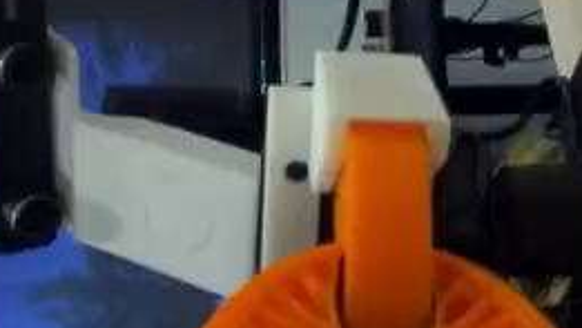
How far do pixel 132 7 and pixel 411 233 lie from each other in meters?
2.651

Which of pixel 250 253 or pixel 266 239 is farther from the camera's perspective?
pixel 250 253

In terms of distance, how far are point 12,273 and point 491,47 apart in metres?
1.666

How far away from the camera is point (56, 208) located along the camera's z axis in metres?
0.341

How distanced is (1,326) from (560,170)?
2037 mm

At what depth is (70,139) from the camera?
1.085ft

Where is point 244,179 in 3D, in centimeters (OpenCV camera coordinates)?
(-1.7, 0.6, 30.2)

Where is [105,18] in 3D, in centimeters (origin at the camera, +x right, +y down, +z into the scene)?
(-57.9, -45.6, 269.3)

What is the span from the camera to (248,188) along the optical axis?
0.987 feet

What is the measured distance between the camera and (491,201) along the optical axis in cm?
41.8

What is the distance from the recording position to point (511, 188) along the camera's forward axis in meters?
0.416

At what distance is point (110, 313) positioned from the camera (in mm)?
2230

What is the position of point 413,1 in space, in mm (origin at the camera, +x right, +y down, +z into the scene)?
(151, -199, 1005)

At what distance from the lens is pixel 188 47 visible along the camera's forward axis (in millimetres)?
2648

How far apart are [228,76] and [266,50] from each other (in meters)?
0.152

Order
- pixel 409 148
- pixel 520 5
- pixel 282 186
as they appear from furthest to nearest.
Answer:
pixel 520 5 → pixel 282 186 → pixel 409 148

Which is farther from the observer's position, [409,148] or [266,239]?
[266,239]

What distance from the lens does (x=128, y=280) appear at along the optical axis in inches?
89.70

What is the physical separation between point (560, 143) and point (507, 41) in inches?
21.44

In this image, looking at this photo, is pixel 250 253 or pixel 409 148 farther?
pixel 250 253

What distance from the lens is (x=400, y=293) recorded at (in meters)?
0.169

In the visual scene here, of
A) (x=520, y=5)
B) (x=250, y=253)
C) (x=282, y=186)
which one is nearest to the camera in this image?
(x=282, y=186)

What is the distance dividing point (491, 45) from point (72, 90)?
781 mm
